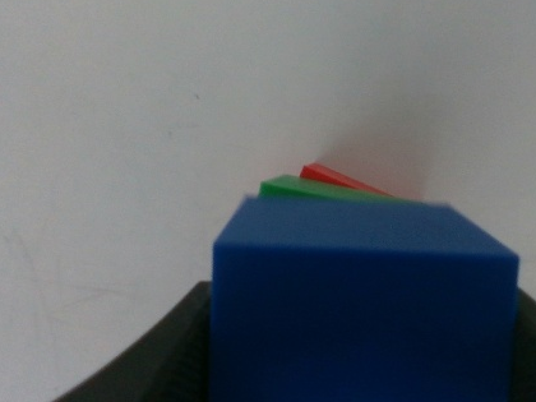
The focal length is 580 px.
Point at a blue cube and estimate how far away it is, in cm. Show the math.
Pixel: (365, 287)
Endpoints: (212, 299), (516, 299)
Apparent size = 516 − 212 = 304 px
Actual size ≈ 5.4 cm
Depth = focal length × actual size ÷ apparent size = 580 × 5.4 ÷ 304 = 10.3 cm
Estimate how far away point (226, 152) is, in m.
0.248
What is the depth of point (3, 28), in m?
0.245
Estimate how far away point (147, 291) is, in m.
0.254
